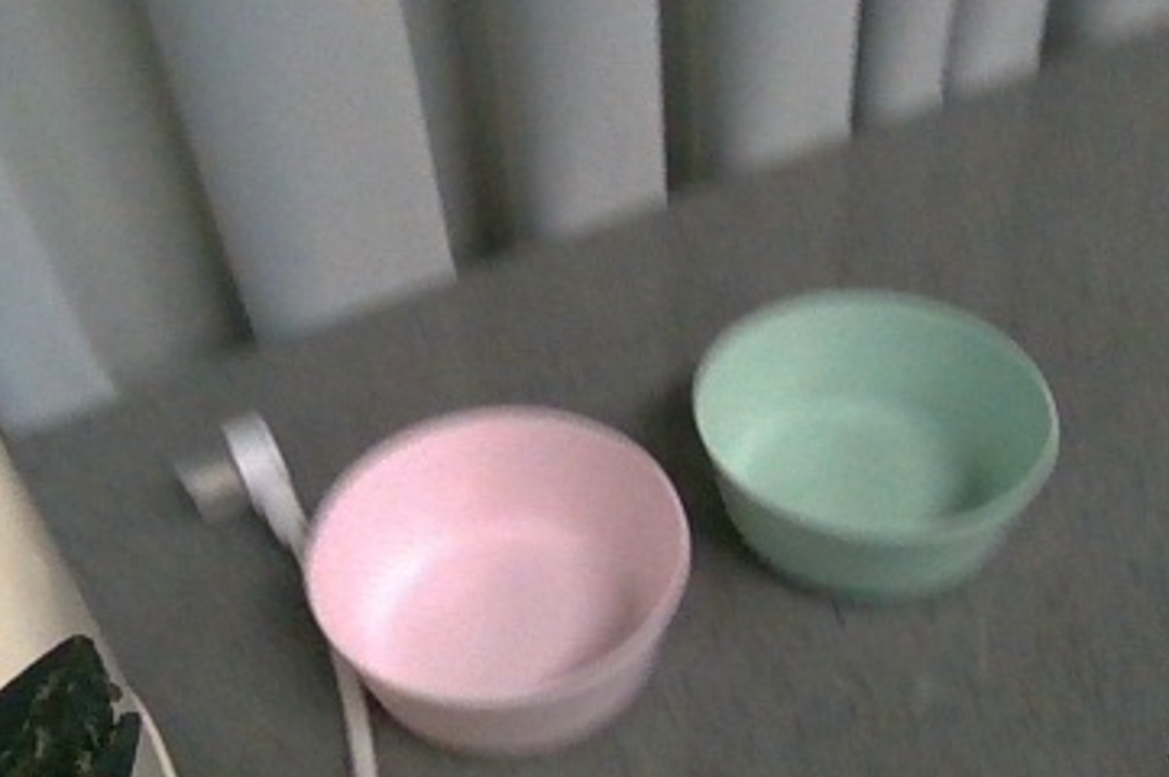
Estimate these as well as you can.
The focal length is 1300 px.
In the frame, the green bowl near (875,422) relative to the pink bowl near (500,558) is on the right.
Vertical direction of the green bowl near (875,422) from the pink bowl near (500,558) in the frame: up
